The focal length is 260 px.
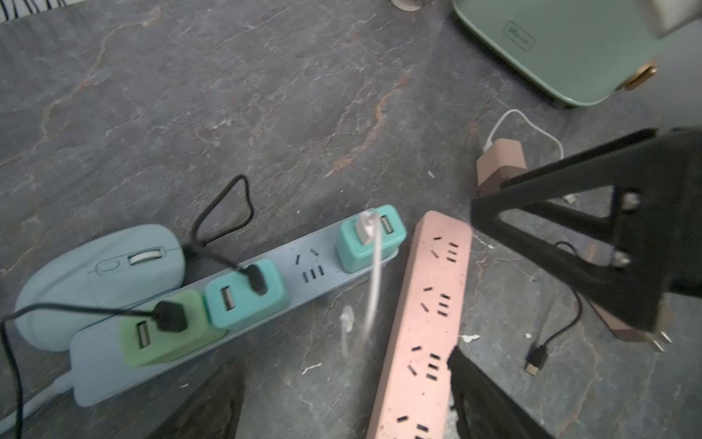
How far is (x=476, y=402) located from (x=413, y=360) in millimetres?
119

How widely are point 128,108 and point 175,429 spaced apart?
1.006ft

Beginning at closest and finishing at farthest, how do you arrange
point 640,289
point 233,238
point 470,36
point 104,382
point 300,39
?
point 640,289, point 104,382, point 233,238, point 300,39, point 470,36

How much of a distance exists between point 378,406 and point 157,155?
27.8 cm

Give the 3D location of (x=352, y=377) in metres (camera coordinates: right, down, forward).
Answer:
(0.001, 0.115, 0.203)

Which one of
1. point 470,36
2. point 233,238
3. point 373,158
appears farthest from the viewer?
point 470,36

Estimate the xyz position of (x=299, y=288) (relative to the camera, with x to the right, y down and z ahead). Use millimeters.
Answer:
(-38, 48, 193)

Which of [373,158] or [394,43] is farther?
[394,43]

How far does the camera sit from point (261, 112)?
27.7 centimetres

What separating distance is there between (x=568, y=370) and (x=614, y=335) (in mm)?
61

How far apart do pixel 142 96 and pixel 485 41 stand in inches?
16.13

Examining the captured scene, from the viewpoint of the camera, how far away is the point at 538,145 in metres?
0.314

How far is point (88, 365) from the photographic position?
0.526 ft

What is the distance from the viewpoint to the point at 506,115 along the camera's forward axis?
0.302 meters

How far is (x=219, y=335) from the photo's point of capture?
0.498 feet

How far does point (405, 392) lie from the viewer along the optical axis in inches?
7.03

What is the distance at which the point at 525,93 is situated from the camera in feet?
1.118

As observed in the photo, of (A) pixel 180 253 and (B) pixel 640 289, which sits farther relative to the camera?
(A) pixel 180 253

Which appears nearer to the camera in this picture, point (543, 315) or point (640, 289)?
point (640, 289)

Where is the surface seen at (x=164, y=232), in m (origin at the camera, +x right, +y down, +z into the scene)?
(-0.148, 0.010, 0.203)

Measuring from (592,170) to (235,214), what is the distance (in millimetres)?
239

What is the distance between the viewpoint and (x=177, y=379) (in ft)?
0.612

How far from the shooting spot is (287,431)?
185mm
